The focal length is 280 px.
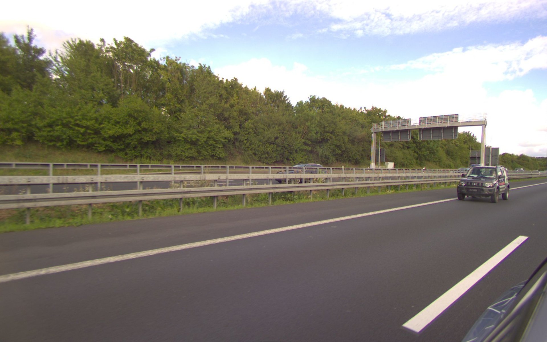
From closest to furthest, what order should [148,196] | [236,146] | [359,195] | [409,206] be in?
[148,196], [409,206], [359,195], [236,146]

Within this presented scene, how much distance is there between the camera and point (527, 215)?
9238 millimetres

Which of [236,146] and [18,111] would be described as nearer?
[18,111]

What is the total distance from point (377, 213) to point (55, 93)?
27.4 metres

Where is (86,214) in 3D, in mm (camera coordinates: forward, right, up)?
(9052, -5862, -1433)

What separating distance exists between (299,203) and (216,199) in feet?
11.0

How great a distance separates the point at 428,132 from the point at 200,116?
34.8 meters

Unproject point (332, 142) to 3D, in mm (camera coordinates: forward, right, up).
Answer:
(46759, 10337, 4029)

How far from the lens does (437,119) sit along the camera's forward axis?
4306 cm

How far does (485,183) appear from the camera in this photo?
13348 mm

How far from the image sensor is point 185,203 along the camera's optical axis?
1041cm

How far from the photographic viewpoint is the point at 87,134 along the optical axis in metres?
26.0

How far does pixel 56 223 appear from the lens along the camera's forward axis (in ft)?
22.8

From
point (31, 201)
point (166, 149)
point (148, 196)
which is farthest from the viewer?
point (166, 149)

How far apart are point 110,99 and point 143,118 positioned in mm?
4798

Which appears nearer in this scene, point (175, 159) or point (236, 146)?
point (175, 159)

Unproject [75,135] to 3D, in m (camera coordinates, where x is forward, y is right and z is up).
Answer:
(24.79, -17.00, 2.71)

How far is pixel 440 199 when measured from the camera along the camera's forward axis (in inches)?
554

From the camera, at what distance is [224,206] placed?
10795 millimetres

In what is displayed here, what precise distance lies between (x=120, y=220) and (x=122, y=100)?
23.0 meters

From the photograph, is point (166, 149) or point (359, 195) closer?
point (359, 195)

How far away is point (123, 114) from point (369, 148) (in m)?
47.4

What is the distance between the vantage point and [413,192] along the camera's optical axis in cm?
1767
